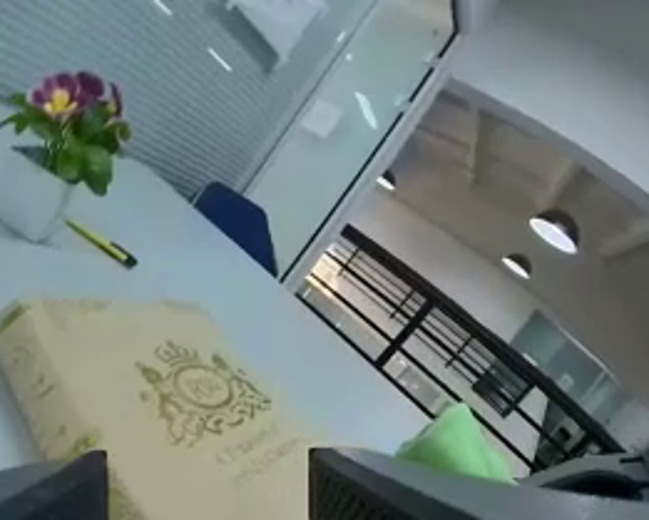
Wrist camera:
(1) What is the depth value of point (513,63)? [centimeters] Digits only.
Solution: 224.5
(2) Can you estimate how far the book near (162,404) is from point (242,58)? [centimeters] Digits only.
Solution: 111.4
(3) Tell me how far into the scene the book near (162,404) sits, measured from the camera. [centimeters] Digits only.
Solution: 15.7
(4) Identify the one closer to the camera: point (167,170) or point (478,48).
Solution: point (167,170)
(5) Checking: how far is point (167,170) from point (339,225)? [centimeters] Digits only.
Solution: 143.0
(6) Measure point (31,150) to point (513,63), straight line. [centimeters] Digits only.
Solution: 271.9
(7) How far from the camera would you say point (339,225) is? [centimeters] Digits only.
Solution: 236.6
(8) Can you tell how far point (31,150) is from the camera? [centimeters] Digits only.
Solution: 23.6
